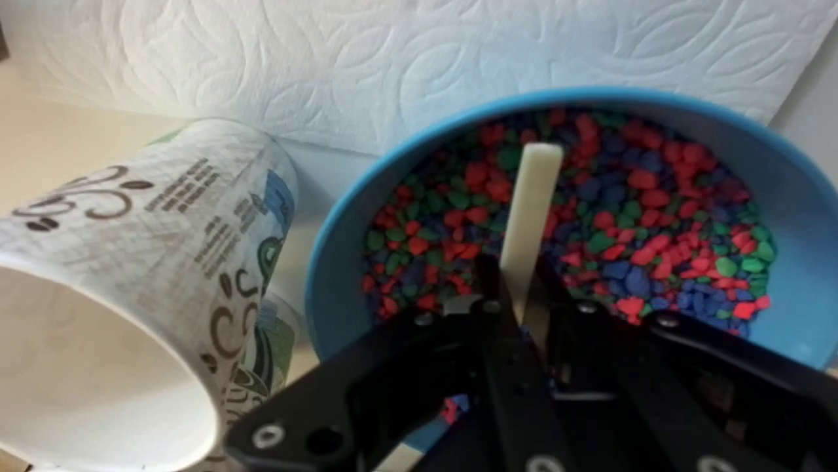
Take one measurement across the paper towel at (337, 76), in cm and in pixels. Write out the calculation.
Physical size: about 28.6 cm
Opposite edges: (28, 76), (797, 76)
Apparent size = 797 - 28 = 769 px
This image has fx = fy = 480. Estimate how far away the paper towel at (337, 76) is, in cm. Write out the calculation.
Distance = focal length * physical size / apparent size = 480 * 28.6 / 769 = 17.9 cm
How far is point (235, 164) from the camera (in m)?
0.171
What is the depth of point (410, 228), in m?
0.182
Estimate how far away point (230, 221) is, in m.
0.150
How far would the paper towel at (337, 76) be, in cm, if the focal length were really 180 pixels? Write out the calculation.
Distance = focal length * physical size / apparent size = 180 * 28.6 / 769 = 6.7 cm
